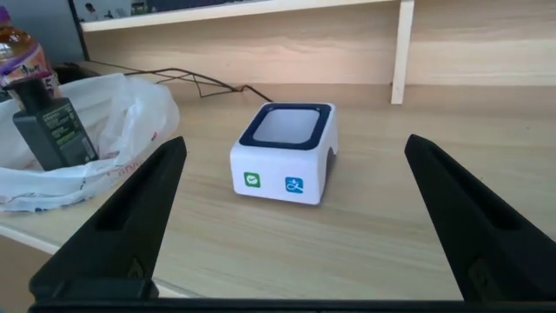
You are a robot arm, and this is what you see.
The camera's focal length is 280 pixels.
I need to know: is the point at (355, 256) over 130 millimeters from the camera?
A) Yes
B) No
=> A) Yes
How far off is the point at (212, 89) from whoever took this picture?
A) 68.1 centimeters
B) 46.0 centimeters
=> A) 68.1 centimeters
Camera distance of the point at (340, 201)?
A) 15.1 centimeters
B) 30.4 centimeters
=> B) 30.4 centimeters
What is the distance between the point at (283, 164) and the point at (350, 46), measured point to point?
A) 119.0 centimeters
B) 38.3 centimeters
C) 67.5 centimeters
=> B) 38.3 centimeters
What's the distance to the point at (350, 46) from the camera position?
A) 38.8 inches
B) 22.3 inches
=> B) 22.3 inches
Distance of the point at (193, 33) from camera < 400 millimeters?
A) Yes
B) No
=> B) No
